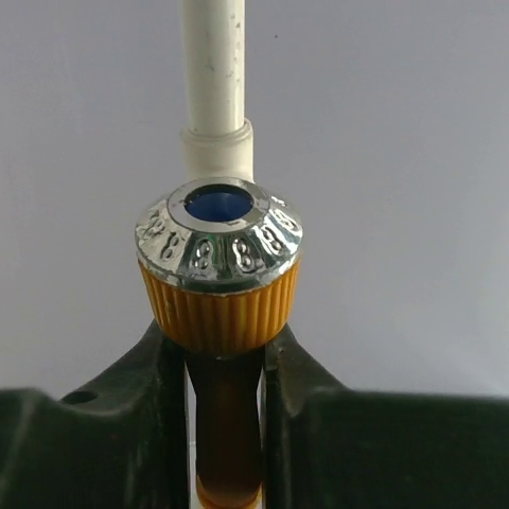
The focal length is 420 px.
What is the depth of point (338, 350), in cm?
67.8
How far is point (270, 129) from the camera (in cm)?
54.9
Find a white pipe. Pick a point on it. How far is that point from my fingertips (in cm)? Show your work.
Where the fingertips would meet: pixel (226, 312), depth ≈ 14.9 cm
White pipe: pixel (216, 137), depth ≈ 17.7 cm
Forward = object depth - fingertip depth = 17.7 - 14.9 = 2.8 cm
Right of the fingertips ≈ -0.5 cm
Down from the fingertips ≈ -7.1 cm
Distance = √(forward² + right² + down²) = √(2.8² + (-0.5)² + (-7.1)²) = 7.6 cm
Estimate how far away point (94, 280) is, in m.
0.590
